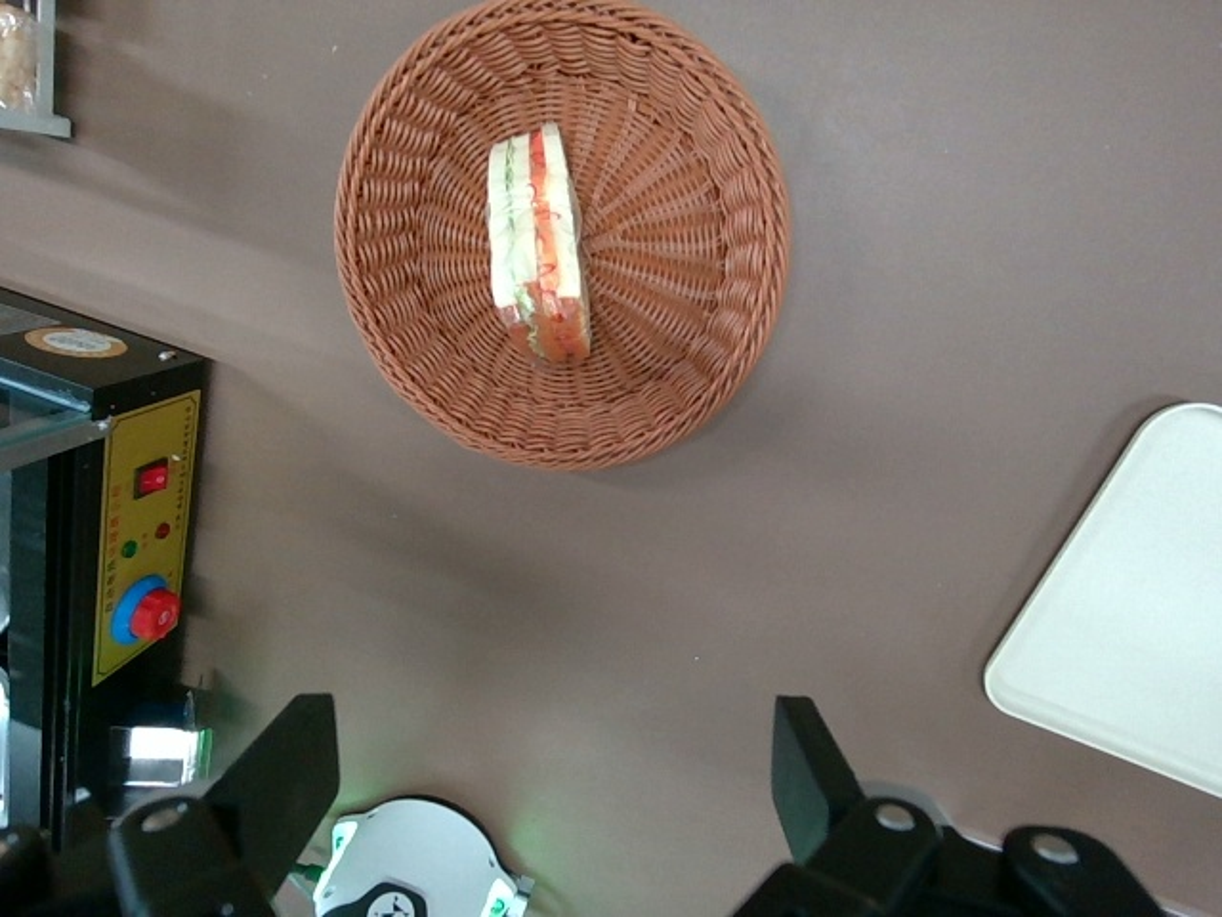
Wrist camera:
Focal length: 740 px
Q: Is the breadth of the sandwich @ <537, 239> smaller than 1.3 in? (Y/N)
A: N
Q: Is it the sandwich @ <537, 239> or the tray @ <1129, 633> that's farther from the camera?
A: the tray
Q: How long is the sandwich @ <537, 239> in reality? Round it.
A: about 6 in
